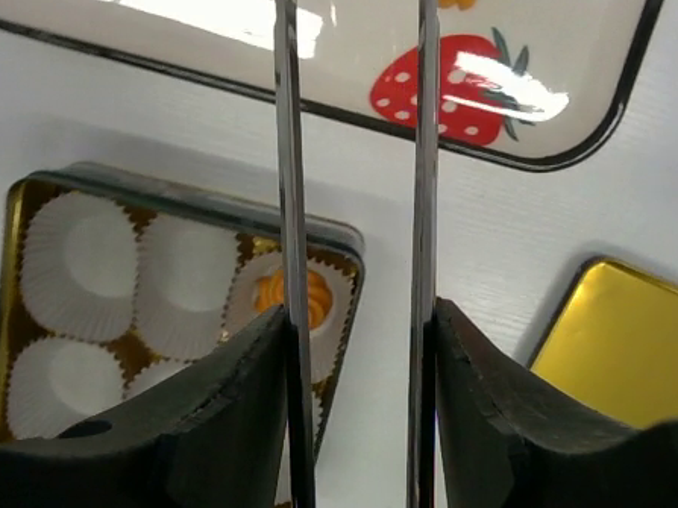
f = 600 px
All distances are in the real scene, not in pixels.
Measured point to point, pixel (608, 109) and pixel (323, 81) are 14.8 cm apart.
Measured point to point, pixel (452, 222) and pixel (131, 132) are 18.1 cm apart.
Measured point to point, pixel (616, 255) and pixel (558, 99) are 9.7 cm apart.
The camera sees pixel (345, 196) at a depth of 33.2 cm.
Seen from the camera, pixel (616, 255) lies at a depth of 33.4 cm.
